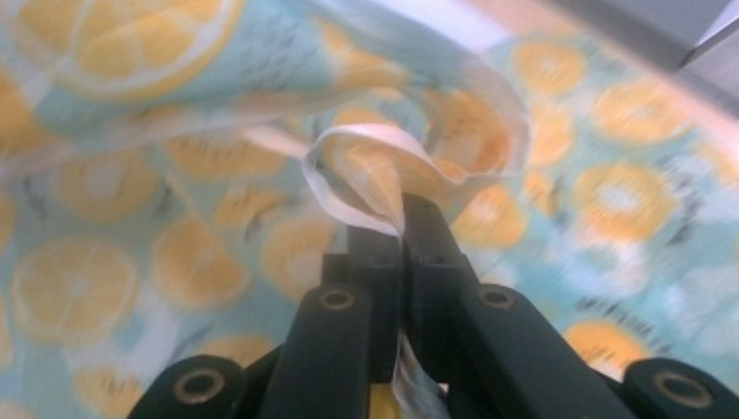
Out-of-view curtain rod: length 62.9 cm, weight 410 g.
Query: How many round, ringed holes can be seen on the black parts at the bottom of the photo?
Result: There are four round, ringed holes.
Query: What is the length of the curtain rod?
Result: 62.9 cm
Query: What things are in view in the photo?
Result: A black gripper, blue-green fabric printed with yellow citrus slices, and part of a grey object in the top right corner are in view.
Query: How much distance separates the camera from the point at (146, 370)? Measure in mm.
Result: 177 mm, roughly.
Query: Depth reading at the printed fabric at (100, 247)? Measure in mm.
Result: Roughly 196 mm from the viewpoint.
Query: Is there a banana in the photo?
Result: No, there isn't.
